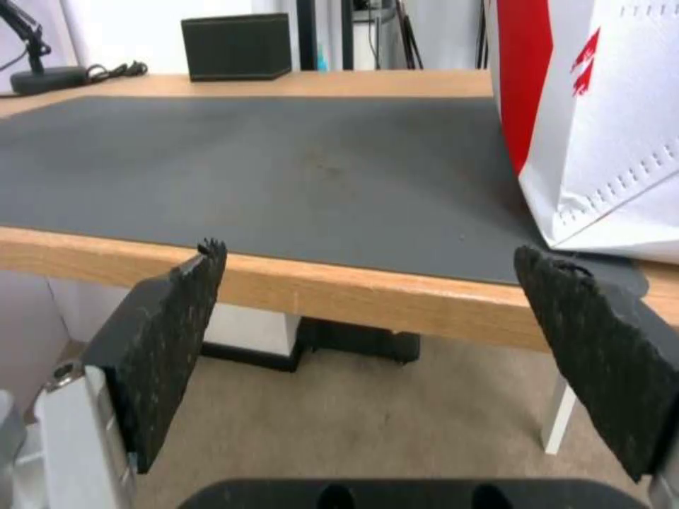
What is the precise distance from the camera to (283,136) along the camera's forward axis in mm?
426

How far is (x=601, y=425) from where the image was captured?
8.8 centimetres

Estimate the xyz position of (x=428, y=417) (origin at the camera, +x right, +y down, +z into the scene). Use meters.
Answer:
(0.272, 0.390, 1.058)

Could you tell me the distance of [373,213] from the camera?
26.6 cm

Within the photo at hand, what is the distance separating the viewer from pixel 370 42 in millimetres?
1796

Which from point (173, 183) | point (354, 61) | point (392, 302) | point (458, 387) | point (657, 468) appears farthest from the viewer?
point (354, 61)

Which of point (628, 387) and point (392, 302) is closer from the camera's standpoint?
point (628, 387)

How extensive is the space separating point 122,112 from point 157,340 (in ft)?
1.990

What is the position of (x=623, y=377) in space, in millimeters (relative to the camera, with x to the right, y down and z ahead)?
(68, 23, 82)

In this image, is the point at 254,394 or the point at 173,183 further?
the point at 254,394

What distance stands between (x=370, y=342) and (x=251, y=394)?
1.400 feet

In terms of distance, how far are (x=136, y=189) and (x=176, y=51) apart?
0.705 metres

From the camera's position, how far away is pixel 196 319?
104 mm

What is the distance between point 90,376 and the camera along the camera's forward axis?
71mm

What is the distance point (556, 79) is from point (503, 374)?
1139 mm

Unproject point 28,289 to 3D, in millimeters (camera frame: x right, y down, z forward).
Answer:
(-1045, 107, 1159)

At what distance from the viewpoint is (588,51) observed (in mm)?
176

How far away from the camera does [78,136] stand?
18.52 inches

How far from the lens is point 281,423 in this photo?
107.0cm

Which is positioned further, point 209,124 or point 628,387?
point 209,124

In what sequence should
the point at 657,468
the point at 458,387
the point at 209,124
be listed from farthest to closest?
the point at 458,387
the point at 209,124
the point at 657,468

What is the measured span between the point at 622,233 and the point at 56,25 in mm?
1226

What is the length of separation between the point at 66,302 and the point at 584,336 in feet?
5.310
